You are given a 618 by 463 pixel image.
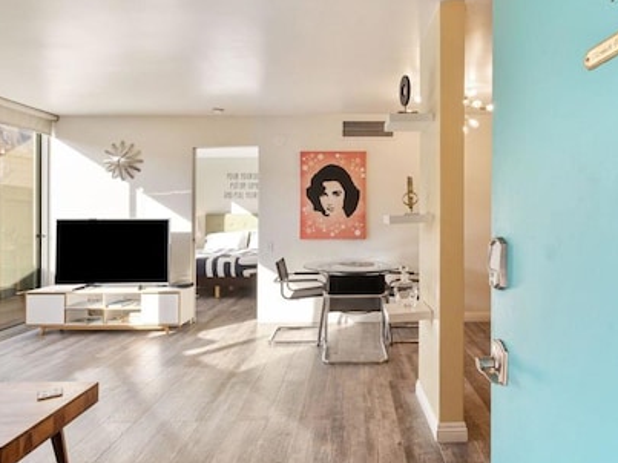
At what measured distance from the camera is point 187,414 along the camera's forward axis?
328cm

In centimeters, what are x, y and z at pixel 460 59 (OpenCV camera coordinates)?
(90, -102, 275)

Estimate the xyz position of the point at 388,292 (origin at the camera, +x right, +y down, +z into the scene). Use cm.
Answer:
(78, 58, 462)

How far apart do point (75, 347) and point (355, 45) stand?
397 centimetres

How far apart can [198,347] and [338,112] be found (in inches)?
120

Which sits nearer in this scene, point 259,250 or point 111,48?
point 111,48

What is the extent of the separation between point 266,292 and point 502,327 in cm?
490

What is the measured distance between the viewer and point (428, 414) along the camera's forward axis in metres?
2.99

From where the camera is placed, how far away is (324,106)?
5.44 m

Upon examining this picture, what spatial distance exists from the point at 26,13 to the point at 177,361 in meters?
2.91

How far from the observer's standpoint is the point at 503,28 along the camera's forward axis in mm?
1094

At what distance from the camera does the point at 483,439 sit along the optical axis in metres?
2.76

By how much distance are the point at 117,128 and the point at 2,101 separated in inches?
47.2

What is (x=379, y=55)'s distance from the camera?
369 centimetres

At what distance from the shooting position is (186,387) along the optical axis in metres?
3.80

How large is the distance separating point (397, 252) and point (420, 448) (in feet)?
10.8

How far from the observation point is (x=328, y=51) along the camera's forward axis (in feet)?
11.9

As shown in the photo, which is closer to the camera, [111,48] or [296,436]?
[296,436]

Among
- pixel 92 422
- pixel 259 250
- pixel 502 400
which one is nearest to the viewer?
pixel 502 400

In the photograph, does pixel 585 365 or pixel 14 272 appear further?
pixel 14 272

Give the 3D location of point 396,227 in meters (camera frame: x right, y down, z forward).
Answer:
(1.07, -0.05, 5.79)

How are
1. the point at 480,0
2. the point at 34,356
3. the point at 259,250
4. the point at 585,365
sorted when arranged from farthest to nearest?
1. the point at 259,250
2. the point at 34,356
3. the point at 480,0
4. the point at 585,365

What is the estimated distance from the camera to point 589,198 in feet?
2.37
